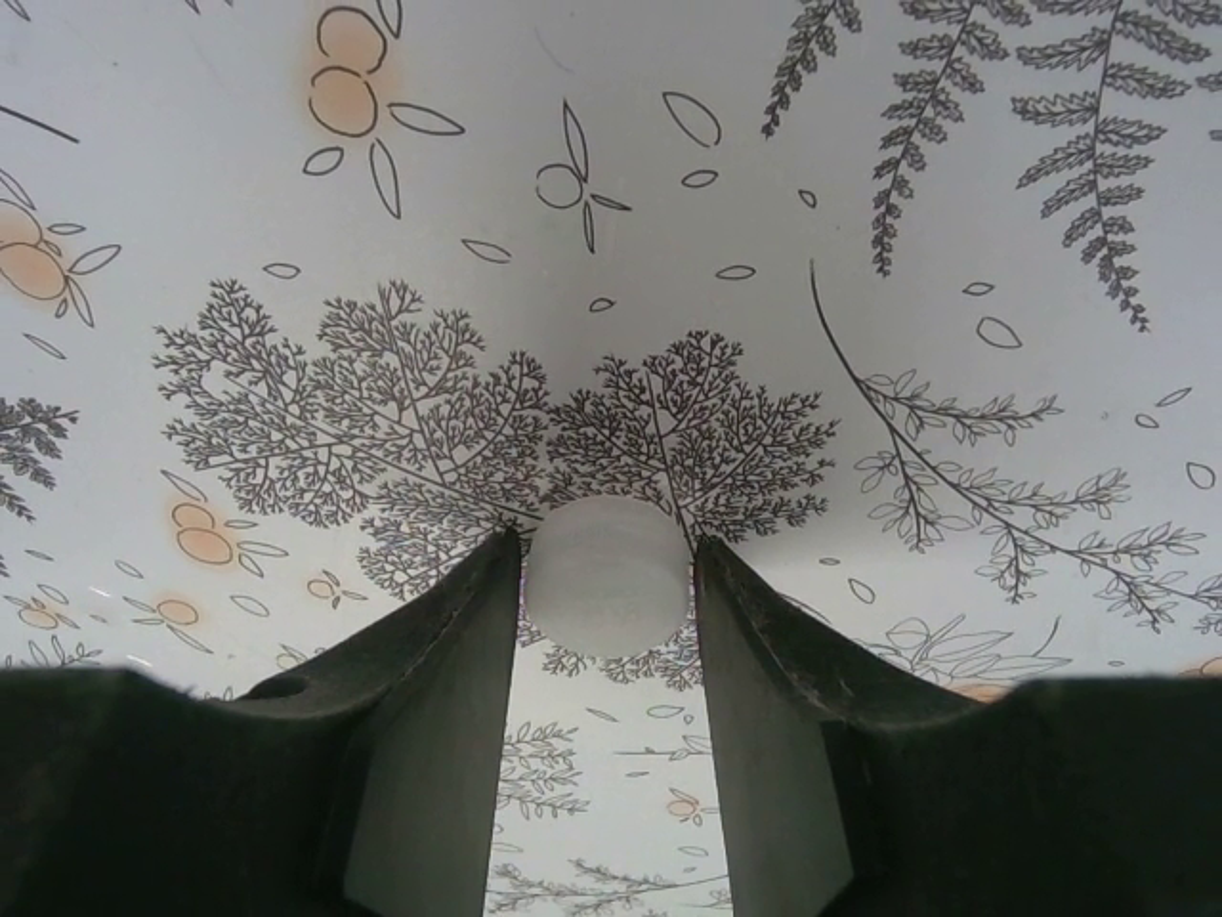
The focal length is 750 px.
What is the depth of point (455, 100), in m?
0.10
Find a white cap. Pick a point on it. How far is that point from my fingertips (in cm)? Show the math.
Where the fingertips would meet: at (605, 552), depth ≈ 14.9 cm
White cap: at (608, 597), depth ≈ 13.8 cm
Forward = object depth - fingertip depth = 13.8 - 14.9 = -1.1 cm
Right of the fingertips ≈ 0.1 cm
Down from the fingertips ≈ 0.7 cm
Distance = sqrt(forward^2 + right^2 + down^2) = sqrt((-1.1)^2 + 0.1^2 + 0.7^2) = 1.3 cm
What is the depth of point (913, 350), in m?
0.12
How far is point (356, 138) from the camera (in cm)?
10.6
